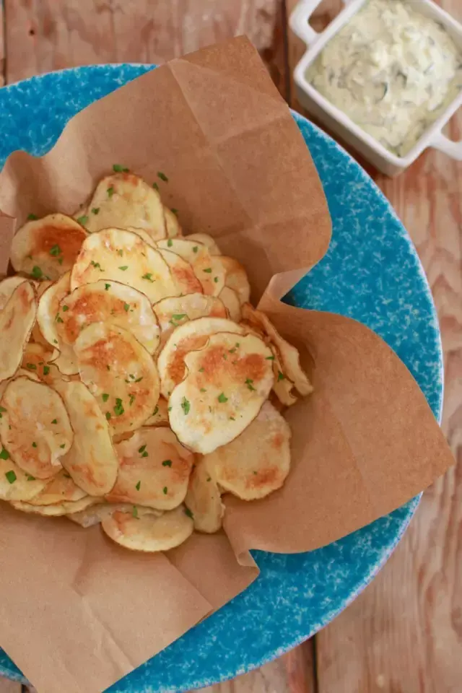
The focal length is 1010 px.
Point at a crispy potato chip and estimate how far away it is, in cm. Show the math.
Position in the image: (220, 390)
Edge pixels: (185, 445), (255, 335)
Span in the image = sqrt((255 - 185)**2 + (445 - 335)**2) = 130 px
Actual span ~ 5.6 cm
Distance = focal length * actual span / span in the image = 1010 * 5.6 / 130 = 43.5 cm
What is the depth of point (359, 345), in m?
0.42
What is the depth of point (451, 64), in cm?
51.8
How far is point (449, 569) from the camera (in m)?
0.50
